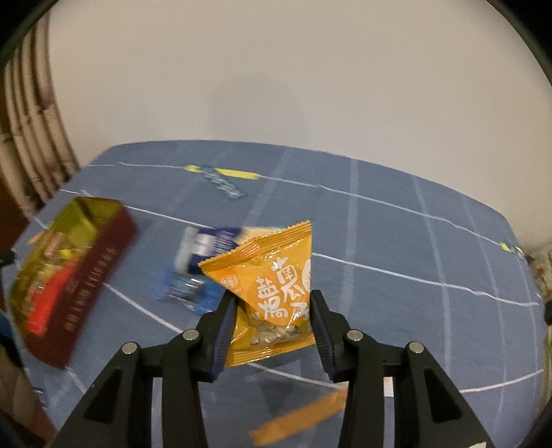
Q: Give the depth of the spot at pixel <293, 294> relative to the camera. I need it in inches. Reply in plain English.
A: From the viewpoint of this photo, the spot at pixel <293, 294> is 4.2 in away.
Q: Less than 7 in from the camera: is that where the spot at pixel <293, 223> is?
A: no
Q: Depth reading at the spot at pixel <120, 285> in inches? Reply in plain English.
A: Relative to the camera, the spot at pixel <120, 285> sits at a depth of 7.6 in.
Q: Guess how far the spot at pixel <147, 325> is from the lens. I need it in inches. Reply in plain English.
A: The z-distance from the camera to the spot at pixel <147, 325> is 6.5 in.
Q: From the camera, how far is the spot at pixel <352, 136> in inches? Reply in plain English.
A: The distance from the camera to the spot at pixel <352, 136> is 13.5 in.
